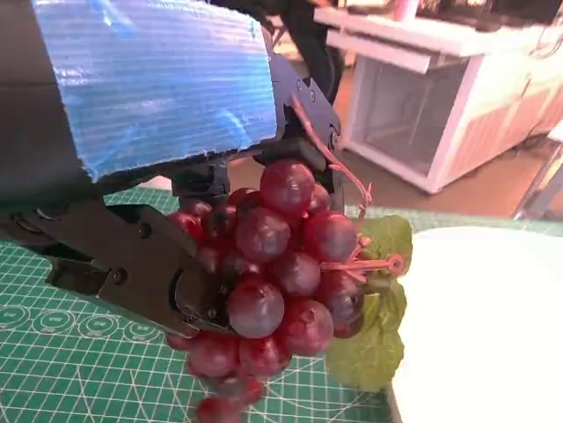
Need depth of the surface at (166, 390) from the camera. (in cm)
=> That's 21.3cm.
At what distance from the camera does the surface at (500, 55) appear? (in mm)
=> The depth is 1434mm.
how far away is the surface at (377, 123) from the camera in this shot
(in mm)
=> 1903mm.
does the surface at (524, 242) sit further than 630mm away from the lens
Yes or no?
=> No.
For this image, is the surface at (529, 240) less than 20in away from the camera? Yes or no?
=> Yes.
